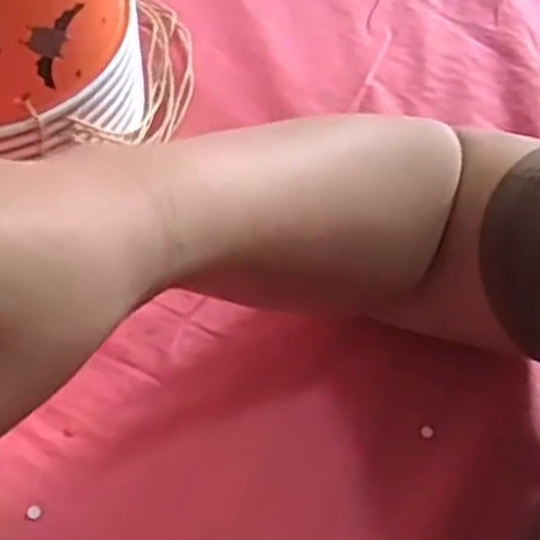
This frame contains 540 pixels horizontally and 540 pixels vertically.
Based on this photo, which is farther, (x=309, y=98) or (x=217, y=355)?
(x=309, y=98)

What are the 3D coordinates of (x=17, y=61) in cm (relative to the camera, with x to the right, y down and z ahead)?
(-10.4, -8.5, 36.0)

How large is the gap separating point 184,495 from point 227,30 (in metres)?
0.272

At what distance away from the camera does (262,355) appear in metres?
0.400

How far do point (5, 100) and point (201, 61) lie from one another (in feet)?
0.510

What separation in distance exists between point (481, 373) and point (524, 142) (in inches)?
4.06

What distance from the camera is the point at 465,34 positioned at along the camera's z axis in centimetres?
52.7

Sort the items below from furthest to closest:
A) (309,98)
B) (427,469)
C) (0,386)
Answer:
(309,98) > (427,469) > (0,386)

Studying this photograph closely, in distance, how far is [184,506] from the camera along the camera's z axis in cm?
36.5

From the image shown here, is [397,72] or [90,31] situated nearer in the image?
[90,31]

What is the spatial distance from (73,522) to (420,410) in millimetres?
152

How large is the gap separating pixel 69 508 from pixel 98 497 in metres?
0.012

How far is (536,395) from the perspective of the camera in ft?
1.315

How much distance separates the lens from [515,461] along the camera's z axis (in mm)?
387

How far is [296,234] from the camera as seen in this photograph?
11.58 inches

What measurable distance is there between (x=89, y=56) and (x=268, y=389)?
0.166m

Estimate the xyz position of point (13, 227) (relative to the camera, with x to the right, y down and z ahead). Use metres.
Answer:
(-0.056, -0.009, 0.195)

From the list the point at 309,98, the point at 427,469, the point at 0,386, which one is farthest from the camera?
the point at 309,98

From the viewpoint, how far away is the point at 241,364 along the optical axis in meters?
0.398

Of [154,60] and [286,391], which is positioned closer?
[286,391]

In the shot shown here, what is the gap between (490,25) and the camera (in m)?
0.530

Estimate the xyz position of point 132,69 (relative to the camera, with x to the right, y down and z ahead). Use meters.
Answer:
(-0.070, -0.102, 0.451)

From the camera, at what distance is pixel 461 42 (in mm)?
522
